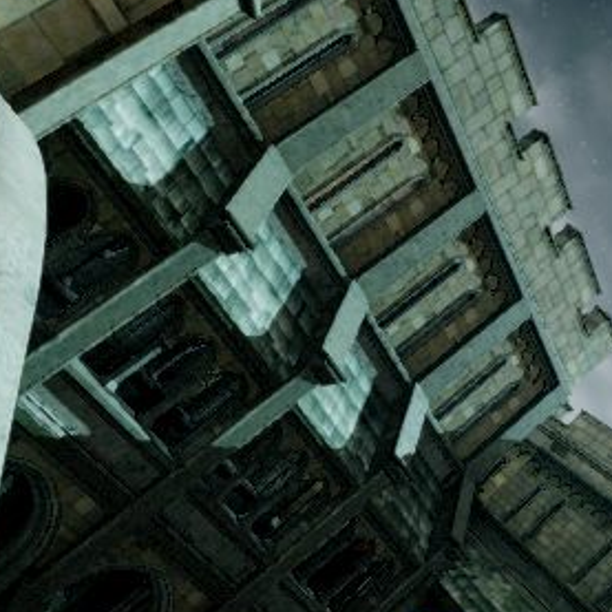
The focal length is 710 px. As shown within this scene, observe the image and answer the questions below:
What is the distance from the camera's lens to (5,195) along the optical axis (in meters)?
2.81

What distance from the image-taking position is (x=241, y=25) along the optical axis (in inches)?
484

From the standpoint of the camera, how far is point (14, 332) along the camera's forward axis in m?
2.16

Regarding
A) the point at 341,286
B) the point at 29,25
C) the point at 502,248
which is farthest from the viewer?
the point at 502,248

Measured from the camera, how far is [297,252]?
14.0 meters

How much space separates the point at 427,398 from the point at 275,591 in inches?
208

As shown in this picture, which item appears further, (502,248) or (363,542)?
(363,542)

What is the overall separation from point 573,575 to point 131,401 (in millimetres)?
13147

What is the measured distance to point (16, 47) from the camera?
29.1 ft

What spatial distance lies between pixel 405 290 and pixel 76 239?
22.6 feet

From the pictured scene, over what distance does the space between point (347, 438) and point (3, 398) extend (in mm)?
13049

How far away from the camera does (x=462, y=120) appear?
1425cm

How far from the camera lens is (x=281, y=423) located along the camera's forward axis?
45.4 feet

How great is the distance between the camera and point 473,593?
15985mm

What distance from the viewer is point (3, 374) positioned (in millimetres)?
1964

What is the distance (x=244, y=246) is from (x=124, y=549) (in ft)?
19.6

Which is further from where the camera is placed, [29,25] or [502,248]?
[502,248]

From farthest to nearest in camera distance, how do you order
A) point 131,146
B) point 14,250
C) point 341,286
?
point 341,286
point 131,146
point 14,250

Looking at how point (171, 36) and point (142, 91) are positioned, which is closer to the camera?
point (171, 36)

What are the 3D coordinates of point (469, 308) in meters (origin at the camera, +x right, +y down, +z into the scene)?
(3.93, 0.06, 16.24)

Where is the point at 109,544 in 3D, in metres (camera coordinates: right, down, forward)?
(-3.23, 4.11, 12.87)

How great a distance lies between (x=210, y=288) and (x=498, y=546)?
10.9 meters

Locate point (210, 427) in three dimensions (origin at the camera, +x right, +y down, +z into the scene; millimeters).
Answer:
(-1596, 2226, 13343)
